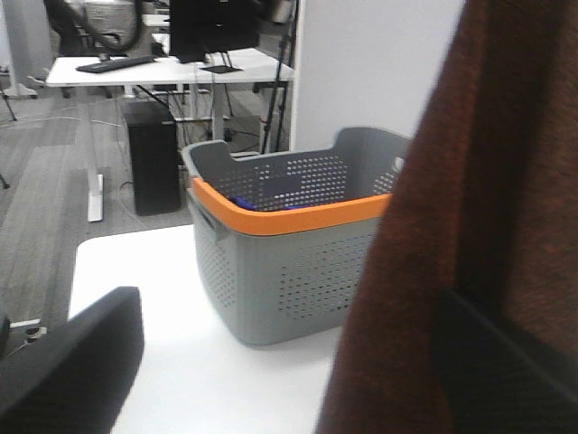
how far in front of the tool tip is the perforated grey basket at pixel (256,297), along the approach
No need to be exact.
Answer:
26 cm.
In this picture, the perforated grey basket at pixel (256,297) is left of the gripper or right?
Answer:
Left.
